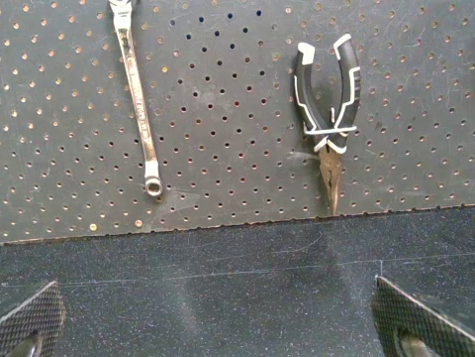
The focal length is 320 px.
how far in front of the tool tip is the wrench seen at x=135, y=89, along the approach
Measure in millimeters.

224 millimeters

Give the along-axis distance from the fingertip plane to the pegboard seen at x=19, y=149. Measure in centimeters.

22.6 centimeters

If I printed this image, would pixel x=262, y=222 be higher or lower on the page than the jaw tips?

Higher

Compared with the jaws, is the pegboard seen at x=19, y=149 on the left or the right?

Left

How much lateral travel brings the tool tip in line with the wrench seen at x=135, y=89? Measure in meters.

Left: 0.082 meters

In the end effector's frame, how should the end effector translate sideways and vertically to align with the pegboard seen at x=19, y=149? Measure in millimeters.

Left: 212 millimeters, down: 46 millimeters

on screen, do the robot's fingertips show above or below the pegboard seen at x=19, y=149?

Below

